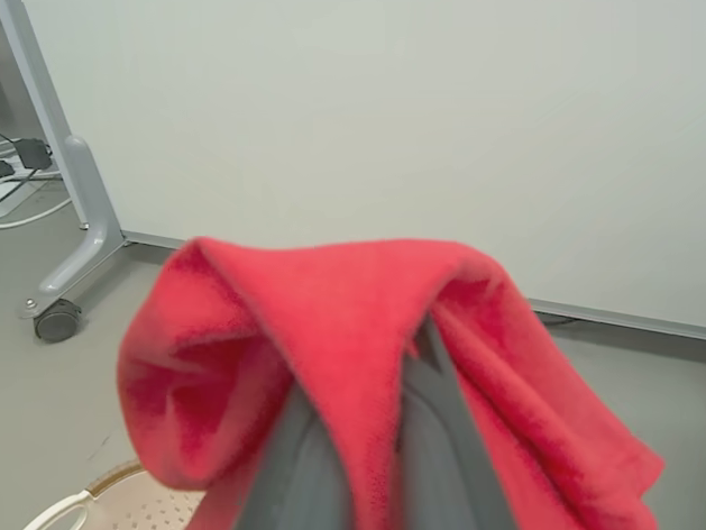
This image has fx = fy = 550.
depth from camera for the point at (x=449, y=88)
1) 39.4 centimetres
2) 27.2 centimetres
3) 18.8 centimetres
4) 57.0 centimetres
4)
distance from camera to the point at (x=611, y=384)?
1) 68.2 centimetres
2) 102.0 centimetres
1)
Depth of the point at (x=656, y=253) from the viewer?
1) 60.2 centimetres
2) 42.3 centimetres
1)
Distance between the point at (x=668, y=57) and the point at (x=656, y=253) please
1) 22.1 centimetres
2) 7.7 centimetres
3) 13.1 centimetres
1)
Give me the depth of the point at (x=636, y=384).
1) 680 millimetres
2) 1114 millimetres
1)
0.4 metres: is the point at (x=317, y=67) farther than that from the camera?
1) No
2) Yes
2)
